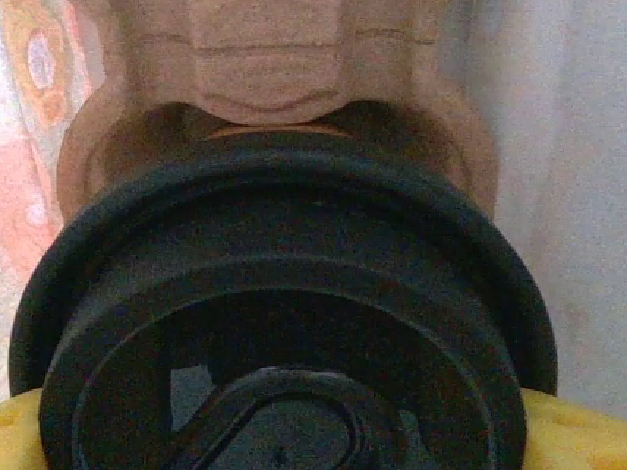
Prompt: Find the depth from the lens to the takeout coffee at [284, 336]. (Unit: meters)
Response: Around 0.076 m.

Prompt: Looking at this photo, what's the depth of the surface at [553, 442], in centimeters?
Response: Roughly 7.7 cm.

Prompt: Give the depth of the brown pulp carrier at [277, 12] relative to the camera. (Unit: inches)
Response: About 4.4 in from the camera.

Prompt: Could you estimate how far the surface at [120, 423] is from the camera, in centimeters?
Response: Its depth is about 7.8 cm.

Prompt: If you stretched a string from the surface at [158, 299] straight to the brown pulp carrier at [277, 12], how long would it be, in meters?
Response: Straight line: 0.069 m.

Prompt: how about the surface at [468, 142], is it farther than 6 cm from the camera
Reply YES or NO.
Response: YES.

